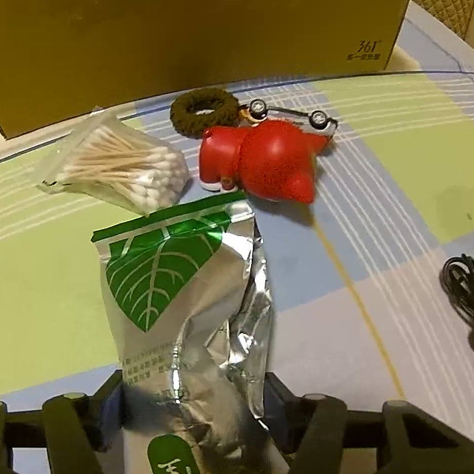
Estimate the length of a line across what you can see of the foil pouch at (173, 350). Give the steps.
True span ≈ 5.6 cm
Endpoints: (120, 358), (269, 338)
Span in pixels = √((269 - 120)² + (358 - 338)²) = 150 px
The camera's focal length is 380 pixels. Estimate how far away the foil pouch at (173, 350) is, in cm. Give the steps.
Depth = focal length × true span / span in pixels = 380 × 5.6 / 150 = 14.2 cm
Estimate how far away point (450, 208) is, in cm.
20.9
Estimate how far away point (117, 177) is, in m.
0.202
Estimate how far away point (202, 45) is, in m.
0.217
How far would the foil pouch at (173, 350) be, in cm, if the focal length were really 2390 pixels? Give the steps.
Depth = focal length × true span / span in pixels = 2390 × 5.6 / 150 = 89.2 cm
